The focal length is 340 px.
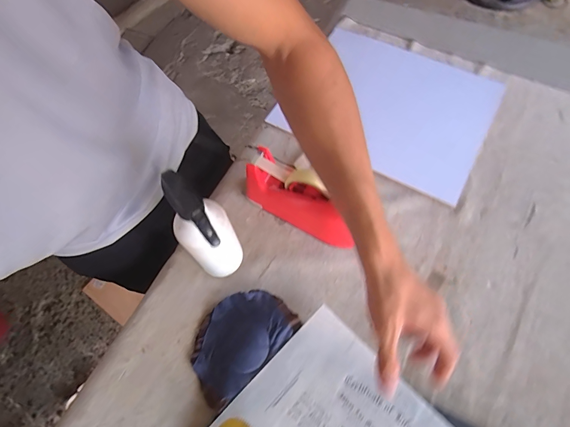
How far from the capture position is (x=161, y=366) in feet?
1.588

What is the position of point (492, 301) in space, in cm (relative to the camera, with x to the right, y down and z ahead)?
(31.5, 13.4, 51.0)

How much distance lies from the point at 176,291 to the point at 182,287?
0.011 meters

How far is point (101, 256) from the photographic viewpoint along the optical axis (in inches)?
22.23

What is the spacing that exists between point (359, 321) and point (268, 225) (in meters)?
0.212

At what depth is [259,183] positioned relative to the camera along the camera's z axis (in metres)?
0.532

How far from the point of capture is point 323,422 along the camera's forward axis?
0.430 metres

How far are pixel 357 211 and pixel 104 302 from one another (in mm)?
1243

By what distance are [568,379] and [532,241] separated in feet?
0.652

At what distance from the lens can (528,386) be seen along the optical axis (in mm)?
456

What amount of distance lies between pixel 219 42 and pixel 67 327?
166.4 cm

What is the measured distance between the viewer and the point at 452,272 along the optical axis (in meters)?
0.527

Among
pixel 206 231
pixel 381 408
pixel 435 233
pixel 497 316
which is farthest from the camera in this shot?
pixel 435 233

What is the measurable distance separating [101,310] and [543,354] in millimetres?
1316

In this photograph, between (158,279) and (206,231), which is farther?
(158,279)

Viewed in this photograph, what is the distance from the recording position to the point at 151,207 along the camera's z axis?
1.734ft

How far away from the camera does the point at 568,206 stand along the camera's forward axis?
1.840 feet

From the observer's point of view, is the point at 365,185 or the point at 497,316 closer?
the point at 365,185

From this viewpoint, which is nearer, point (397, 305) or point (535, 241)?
point (397, 305)

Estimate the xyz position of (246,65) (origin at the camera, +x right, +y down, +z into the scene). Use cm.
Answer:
(-21.5, -81.8, 186.2)

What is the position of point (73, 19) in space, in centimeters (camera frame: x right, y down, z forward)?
(-12.6, -11.6, 20.1)

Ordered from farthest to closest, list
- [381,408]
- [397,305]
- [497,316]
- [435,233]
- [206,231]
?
[435,233]
[497,316]
[381,408]
[206,231]
[397,305]

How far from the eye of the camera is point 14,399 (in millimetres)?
1143
